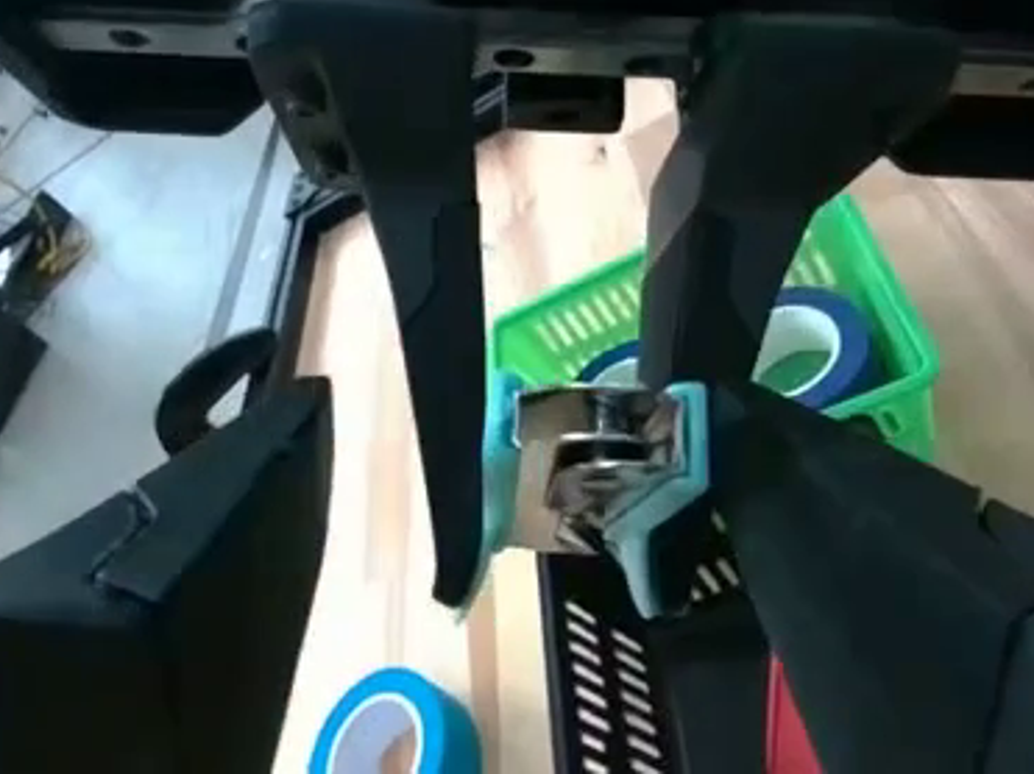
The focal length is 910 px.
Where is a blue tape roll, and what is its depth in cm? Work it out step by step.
Position in the image: (397, 705)
Edge pixels: (327, 721), (472, 721)
Span in pixels = 472 - 327 = 145 px
True span: about 5.6 cm
Depth = focal length * true span / span in pixels = 910 * 5.6 / 145 = 35.1 cm
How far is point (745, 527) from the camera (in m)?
0.098
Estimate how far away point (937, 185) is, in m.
0.377
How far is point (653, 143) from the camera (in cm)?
52.0
